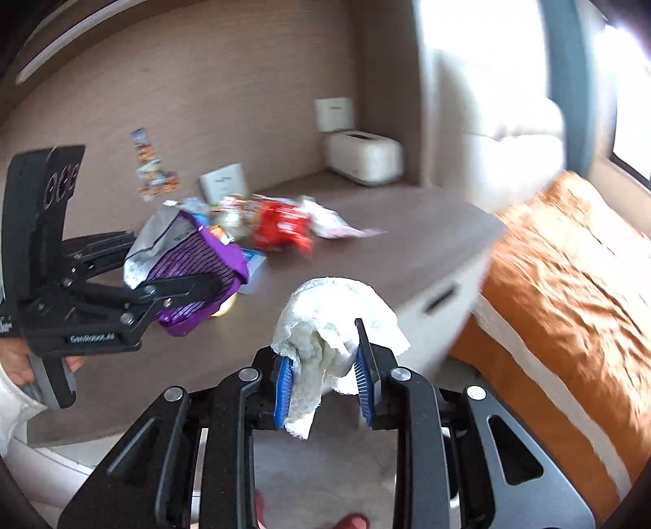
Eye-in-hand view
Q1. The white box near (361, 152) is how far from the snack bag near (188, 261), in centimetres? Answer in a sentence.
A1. The 3D distance between the snack bag near (188, 261) and the white box near (361, 152) comes to 42.8 centimetres.

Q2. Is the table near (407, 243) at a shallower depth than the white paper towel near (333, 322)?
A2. No.

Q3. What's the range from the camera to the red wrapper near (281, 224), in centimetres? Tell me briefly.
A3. The red wrapper near (281, 224) sits 32.6 centimetres from the camera.

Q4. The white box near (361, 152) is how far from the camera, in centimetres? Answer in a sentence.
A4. The white box near (361, 152) is at a depth of 46.1 centimetres.

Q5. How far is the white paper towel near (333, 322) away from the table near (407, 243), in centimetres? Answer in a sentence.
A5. The direct distance between the white paper towel near (333, 322) and the table near (407, 243) works out to 28.5 centimetres.

